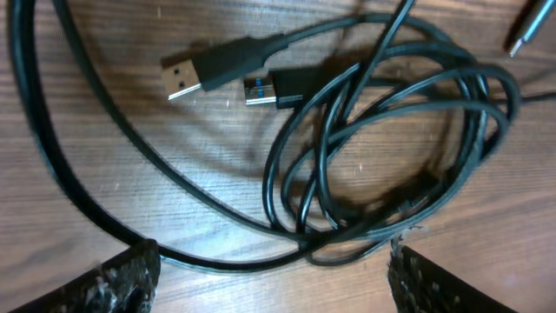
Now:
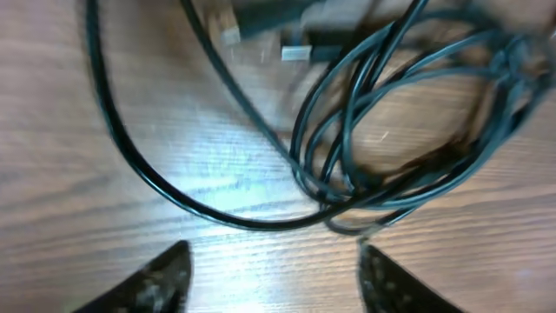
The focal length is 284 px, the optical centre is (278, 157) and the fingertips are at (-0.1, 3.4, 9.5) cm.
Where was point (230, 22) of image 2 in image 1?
[191, 77]
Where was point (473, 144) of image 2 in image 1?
[448, 171]
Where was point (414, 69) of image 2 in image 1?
[386, 105]
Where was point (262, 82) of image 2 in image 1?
[229, 128]
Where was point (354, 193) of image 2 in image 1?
[335, 226]
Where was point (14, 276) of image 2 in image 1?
out of view
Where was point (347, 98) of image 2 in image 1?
[320, 136]
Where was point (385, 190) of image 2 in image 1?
[366, 220]
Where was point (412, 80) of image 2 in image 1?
[384, 115]
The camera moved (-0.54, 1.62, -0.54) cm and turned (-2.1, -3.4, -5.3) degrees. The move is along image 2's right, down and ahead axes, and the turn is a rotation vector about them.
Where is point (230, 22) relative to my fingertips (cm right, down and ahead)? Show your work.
Same point in image 1: (191, 77)
Lens distortion: small
Without the rotation = (191, 77) rotated by (2.1, 3.4, 5.3) degrees = (216, 60)
Parallax in y = 60 - 22 = 38 px
Pixels from centre = 60 - 157 = -97 px
Depth = (focal length * move down - pixels from centre * move ahead) / parallax = (284 * 1.62 - (-97) * (-0.54)) / 38 = (460.08 - 52.38) / 38 = 407.7 / 38 = 10.7 cm
Right of the camera = (x - centre x) * depth / focal length = (230 - 278) * 10.7 / 284 = -1.8 cm
Down from the camera = (y - centre y) * depth / focal length = (22 - 157) * 10.7 / 284 = -5.1 cm
Offset = (right, down, depth) - fingertips = (-1.8, -5.1, 10.7) - (-0.1, 3.4, 9.5) = (-1.7, -8.5, 1.2) cm
Between the fingers? no
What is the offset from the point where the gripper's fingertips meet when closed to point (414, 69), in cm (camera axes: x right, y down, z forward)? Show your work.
Same point in image 1: (386, 105)
Lens distortion: small
Without the rotation = (386, 105) rotated by (2.1, 3.4, 5.3) degrees = (412, 104)
Parallax in y = 104 - 69 = 35 px
Pixels from centre = 104 - 157 = -53 px
Depth = (focal length * move down - pixels from centre * move ahead) / parallax = (284 * 1.62 - (-53) * (-0.54)) / 35 = (460.08 - 28.62) / 35 = 431.46 / 35 = 12.3 cm
Right of the camera = (x - centre x) * depth / focal length = (414 - 278) * 12.3 / 284 = 5.9 cm
Down from the camera = (y - centre y) * depth / focal length = (69 - 157) * 12.3 / 284 = -3.8 cm
Offset = (right, down, depth) - fingertips = (5.9, -3.8, 12.3) - (-0.1, 3.4, 9.5) = (6.0, -7.2, 2.8) cm
Between the fingers? no
